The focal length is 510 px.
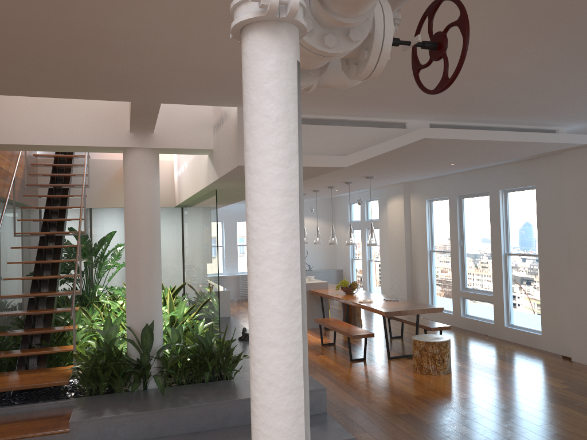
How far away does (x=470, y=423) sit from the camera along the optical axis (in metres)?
4.55

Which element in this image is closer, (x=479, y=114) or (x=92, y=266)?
(x=479, y=114)

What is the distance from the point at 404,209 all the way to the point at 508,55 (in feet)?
25.3

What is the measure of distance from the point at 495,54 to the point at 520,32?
31 centimetres

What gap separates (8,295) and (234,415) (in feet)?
9.24

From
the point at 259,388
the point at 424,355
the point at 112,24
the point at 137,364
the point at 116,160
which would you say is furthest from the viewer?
the point at 116,160

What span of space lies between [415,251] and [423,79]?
24.3 feet

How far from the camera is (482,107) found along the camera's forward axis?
4044 mm

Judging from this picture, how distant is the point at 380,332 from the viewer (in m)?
8.74

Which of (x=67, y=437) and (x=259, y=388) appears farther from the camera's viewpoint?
(x=67, y=437)

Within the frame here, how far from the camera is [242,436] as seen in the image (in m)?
4.01

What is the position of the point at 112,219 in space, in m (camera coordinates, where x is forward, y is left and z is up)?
(8.70, 3.10, 0.00)

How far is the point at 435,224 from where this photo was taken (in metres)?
9.80

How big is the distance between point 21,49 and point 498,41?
2424mm

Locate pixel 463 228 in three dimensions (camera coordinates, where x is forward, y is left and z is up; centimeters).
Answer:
(891, -298, -16)

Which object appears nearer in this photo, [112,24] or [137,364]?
[112,24]

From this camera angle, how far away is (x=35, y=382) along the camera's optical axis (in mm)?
4356

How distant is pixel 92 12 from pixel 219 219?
1166 cm

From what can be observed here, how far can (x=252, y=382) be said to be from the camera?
888mm

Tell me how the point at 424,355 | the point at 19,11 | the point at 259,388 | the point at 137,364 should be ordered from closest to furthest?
1. the point at 259,388
2. the point at 19,11
3. the point at 137,364
4. the point at 424,355

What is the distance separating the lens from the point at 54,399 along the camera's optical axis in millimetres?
4446

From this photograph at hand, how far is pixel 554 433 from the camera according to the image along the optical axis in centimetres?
428

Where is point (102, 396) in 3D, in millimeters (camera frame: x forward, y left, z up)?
(4446, 1667, -1542)
